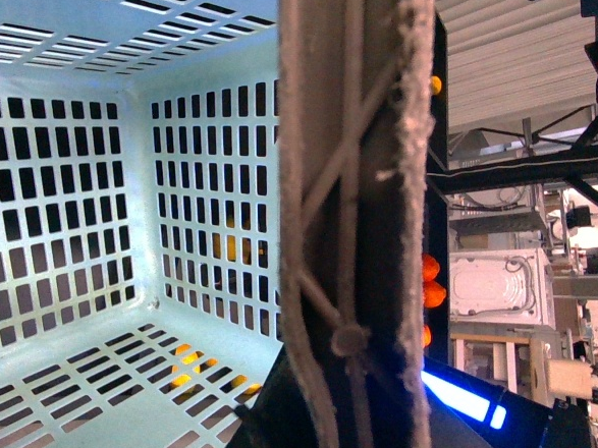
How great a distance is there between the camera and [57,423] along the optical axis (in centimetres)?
24.4

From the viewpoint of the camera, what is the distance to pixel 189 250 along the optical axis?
1.098 feet

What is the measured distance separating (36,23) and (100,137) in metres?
0.137

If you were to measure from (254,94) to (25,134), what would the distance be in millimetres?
157

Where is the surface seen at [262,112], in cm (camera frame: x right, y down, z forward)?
(-2.4, -7.2, 26.4)

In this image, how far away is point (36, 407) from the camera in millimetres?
253

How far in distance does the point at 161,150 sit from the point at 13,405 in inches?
8.12

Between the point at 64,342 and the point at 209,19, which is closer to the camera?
the point at 209,19

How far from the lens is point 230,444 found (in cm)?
6.4

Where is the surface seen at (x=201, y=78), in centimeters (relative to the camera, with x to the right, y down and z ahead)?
(-6.8, -10.1, 28.2)

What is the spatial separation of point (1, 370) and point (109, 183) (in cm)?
15.4

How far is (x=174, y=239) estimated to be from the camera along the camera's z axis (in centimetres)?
34.9

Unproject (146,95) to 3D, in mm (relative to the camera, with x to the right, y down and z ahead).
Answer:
(-120, -101, 317)

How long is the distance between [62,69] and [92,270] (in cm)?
15.2

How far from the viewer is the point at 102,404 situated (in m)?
0.260

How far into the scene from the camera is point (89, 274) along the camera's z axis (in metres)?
0.324

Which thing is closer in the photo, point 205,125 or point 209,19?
point 209,19

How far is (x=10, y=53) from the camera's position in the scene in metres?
0.224

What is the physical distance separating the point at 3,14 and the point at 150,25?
59 mm

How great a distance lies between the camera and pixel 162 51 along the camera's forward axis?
0.805ft

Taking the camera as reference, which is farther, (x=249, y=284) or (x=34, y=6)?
(x=249, y=284)
